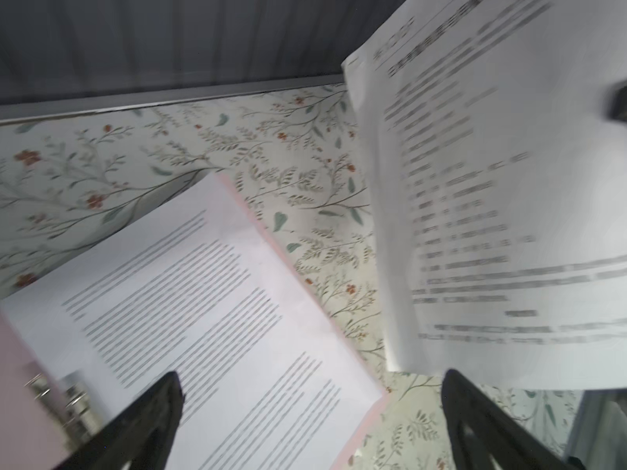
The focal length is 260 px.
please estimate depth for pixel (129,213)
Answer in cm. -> 29.2cm.
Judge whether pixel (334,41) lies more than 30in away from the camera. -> No.
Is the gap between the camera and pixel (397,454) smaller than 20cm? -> No.
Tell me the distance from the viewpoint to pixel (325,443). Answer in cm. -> 28.5cm.
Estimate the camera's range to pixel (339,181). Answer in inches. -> 17.2in.
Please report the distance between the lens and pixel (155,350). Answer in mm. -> 253mm.
